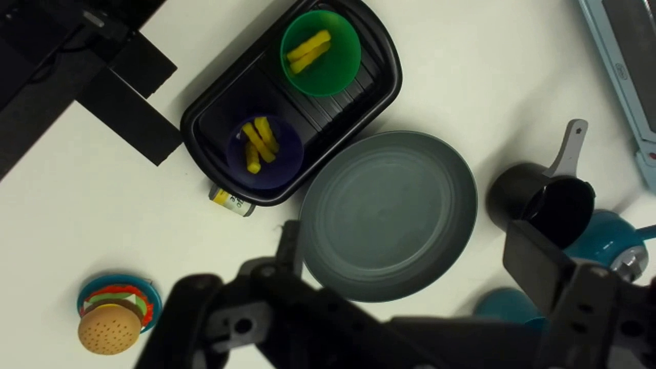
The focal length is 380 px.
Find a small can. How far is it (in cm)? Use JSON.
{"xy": [222, 198], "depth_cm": 44.3}
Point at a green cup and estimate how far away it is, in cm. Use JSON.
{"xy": [324, 78], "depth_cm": 39.8}
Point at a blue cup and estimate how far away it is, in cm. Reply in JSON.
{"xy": [506, 305], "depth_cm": 60.1}
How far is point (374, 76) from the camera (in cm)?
45.2
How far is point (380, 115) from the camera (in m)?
0.48
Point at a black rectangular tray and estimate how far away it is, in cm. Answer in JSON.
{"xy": [329, 118], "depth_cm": 46.1}
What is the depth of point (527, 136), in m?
0.53
